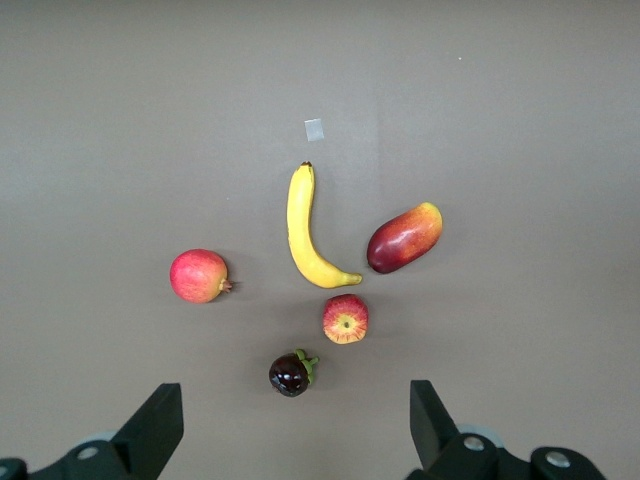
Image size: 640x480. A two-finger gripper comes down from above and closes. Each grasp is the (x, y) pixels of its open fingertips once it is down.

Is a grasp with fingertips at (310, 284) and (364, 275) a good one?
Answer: No

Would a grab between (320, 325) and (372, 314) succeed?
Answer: Yes

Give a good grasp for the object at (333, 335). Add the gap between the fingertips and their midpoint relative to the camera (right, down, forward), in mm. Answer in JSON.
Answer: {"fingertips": [[317, 318], [374, 313]], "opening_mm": 81, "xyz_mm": [32, 102, 554]}

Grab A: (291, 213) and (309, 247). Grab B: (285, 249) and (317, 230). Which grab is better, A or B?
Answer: B

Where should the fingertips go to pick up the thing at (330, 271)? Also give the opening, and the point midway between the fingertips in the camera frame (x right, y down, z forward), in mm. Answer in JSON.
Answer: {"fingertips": [[284, 246], [318, 230]], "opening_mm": 56, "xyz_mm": [-32, -8, 570]}

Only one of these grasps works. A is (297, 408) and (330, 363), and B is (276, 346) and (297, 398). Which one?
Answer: B

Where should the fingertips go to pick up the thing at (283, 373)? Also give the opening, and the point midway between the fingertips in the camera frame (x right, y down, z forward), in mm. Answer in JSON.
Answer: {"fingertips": [[264, 362], [319, 378]], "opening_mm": 85, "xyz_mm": [-46, 188, 575]}

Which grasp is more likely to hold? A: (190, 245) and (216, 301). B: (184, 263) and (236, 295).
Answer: A

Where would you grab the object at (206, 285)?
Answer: [[185, 247], [215, 302]]

